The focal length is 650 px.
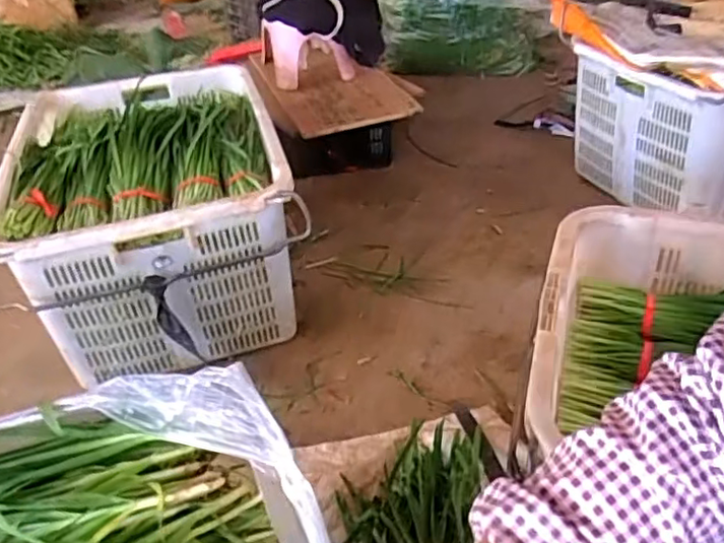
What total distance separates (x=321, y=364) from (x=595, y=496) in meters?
0.874

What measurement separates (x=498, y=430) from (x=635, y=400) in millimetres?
545

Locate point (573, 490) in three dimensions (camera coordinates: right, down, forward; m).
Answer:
(0.122, 0.126, 0.374)

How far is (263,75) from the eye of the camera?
1.982 meters

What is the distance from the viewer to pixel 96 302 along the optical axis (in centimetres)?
108.0

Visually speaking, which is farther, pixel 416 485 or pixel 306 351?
pixel 306 351

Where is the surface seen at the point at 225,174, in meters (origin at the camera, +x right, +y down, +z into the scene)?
(-0.240, -0.174, 1.158)

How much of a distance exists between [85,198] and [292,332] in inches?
16.95

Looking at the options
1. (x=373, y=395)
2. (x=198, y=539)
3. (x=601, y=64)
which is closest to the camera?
(x=198, y=539)

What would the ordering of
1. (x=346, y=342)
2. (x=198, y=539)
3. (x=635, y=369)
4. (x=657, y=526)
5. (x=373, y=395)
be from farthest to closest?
(x=346, y=342)
(x=373, y=395)
(x=635, y=369)
(x=198, y=539)
(x=657, y=526)

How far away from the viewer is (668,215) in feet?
2.892

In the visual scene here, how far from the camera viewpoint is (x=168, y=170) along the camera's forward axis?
118.4cm

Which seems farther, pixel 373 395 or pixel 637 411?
pixel 373 395

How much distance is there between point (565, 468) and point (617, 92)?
4.041 ft

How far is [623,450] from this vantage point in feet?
1.224

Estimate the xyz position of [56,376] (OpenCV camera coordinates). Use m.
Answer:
(-0.556, 0.189, 1.232)

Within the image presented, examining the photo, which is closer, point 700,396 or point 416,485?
point 700,396

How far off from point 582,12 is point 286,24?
75.8cm

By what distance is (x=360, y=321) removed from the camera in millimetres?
1306

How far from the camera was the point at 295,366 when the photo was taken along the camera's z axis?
48.30 inches

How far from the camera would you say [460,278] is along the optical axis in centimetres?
142.3

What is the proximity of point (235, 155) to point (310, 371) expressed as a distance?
1.381ft

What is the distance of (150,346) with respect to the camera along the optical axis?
1161 millimetres
